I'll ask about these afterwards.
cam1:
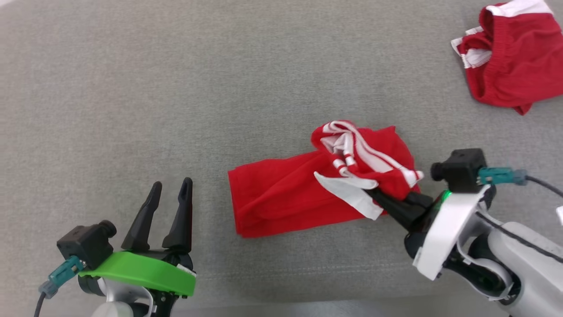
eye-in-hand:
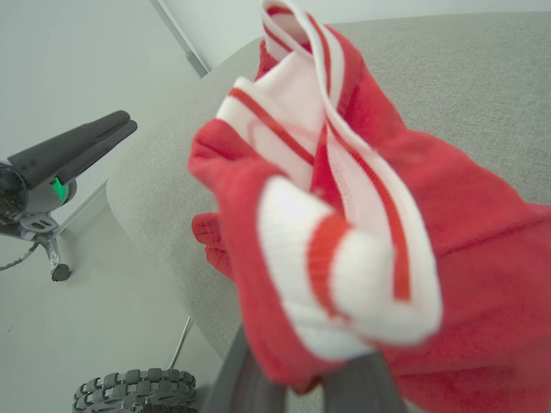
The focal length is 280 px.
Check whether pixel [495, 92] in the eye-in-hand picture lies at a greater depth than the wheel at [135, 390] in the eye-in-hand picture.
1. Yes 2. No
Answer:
2
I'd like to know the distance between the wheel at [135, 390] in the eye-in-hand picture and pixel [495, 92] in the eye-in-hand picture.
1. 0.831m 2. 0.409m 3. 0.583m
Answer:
3
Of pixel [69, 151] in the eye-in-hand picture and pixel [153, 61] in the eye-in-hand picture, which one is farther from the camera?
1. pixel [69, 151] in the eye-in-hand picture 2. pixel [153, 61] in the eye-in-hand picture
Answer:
2
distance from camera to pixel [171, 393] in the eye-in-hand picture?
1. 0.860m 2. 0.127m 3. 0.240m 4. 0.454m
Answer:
4
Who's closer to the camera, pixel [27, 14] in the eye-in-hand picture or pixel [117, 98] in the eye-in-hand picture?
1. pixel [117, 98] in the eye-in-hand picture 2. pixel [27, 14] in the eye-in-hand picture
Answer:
2
